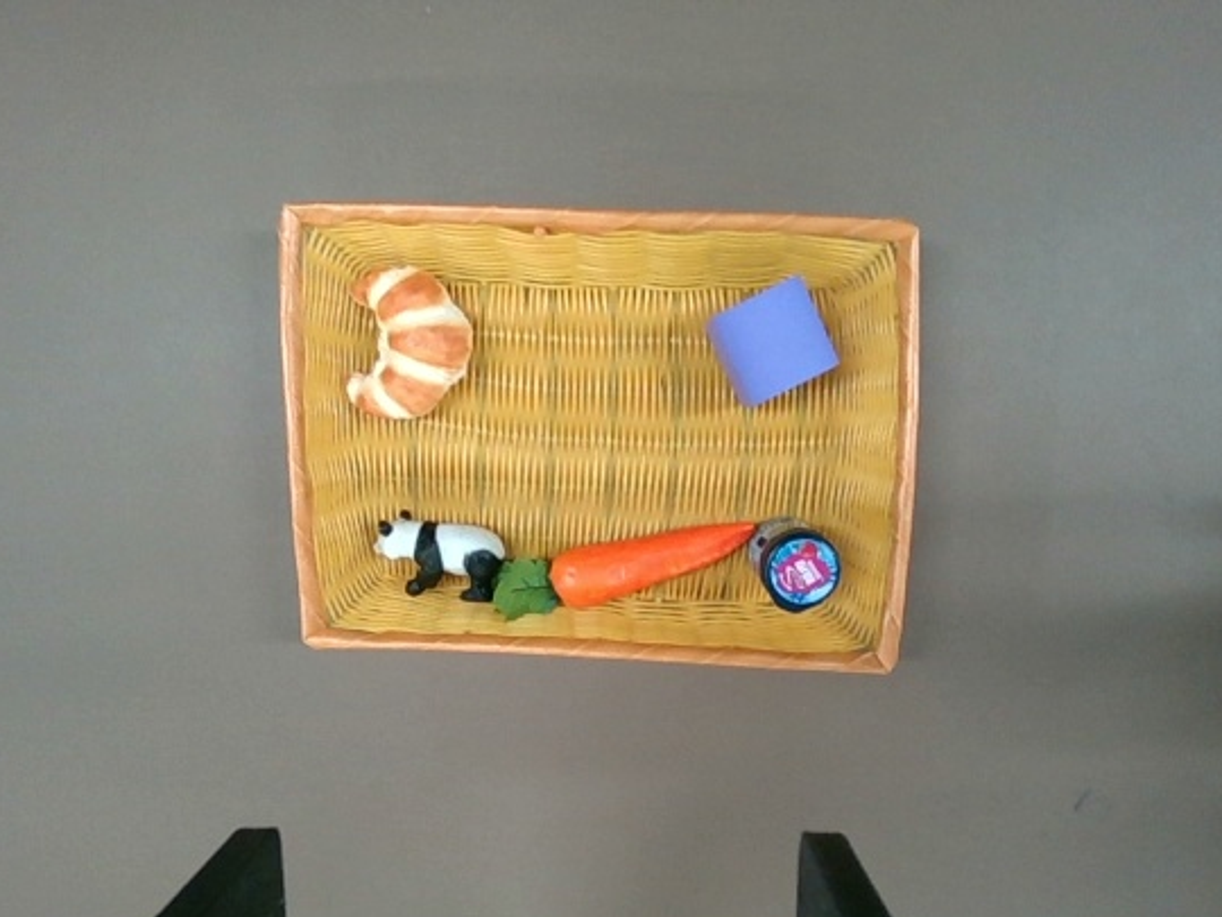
the basket at (x=596, y=424) width estimate ... 0.281 meters
the basket at (x=596, y=424) camera depth ... 0.613 meters
the basket at (x=596, y=424) length ... 0.398 meters
